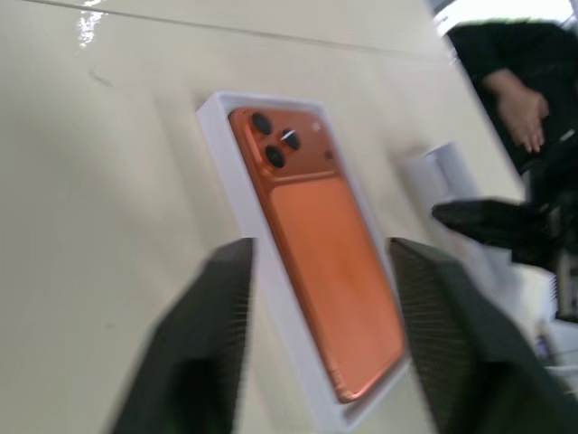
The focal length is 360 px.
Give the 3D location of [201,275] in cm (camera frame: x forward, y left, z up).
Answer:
(7.9, 1.9, -1.3)

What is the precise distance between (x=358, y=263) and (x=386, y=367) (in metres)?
0.058

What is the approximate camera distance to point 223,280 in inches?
3.03

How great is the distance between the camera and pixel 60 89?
150mm

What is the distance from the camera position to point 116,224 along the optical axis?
0.479 ft

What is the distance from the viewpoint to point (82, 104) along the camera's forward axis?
0.154 meters

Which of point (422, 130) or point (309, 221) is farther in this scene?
point (422, 130)

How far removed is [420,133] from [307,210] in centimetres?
25.9

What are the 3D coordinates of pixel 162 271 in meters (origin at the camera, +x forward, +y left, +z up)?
(0.152, 0.054, -0.023)

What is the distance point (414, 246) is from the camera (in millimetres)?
94

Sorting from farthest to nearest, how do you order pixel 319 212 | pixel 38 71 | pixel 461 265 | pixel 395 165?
pixel 395 165, pixel 319 212, pixel 38 71, pixel 461 265

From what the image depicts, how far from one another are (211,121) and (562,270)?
0.761 feet

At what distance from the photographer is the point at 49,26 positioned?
0.155 meters

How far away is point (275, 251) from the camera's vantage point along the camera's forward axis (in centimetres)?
17.2

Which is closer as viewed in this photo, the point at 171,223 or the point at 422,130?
the point at 171,223

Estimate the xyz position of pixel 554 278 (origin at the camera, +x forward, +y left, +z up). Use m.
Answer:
(0.227, -0.171, -0.039)

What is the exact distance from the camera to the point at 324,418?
0.163 meters

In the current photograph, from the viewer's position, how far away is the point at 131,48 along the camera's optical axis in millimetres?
181

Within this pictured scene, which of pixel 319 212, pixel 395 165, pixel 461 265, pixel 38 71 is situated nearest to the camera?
pixel 461 265

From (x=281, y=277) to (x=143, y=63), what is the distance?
0.130m

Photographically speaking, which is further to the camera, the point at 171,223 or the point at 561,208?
the point at 561,208

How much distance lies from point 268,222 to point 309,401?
89 millimetres

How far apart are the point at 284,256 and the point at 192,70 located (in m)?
0.120
